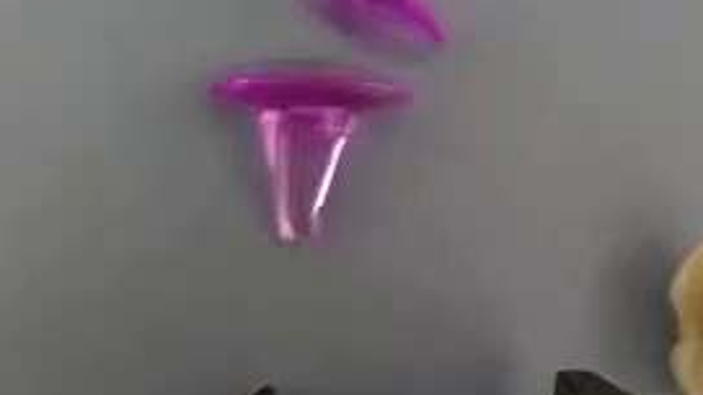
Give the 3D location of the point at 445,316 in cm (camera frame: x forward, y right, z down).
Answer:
(10.9, 1.2, 1.6)

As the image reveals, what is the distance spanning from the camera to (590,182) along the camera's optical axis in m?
0.113

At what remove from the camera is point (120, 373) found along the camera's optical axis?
0.100 m

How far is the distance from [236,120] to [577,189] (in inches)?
1.80

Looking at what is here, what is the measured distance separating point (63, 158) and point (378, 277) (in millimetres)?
41

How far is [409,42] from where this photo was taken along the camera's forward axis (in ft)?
0.350

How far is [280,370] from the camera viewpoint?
0.341ft

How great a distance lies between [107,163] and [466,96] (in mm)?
45

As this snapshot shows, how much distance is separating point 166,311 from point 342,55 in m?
0.038

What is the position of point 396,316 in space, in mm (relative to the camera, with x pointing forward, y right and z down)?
(107, 6, 15)

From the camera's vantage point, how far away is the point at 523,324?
0.364 feet

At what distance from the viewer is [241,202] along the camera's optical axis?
0.102m

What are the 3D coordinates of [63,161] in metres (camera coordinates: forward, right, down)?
(0.098, -0.034, -0.004)

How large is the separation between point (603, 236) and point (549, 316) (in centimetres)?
1.3

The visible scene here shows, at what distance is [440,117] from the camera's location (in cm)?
10.8

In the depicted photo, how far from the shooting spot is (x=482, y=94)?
4.29 inches

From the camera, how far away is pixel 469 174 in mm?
109
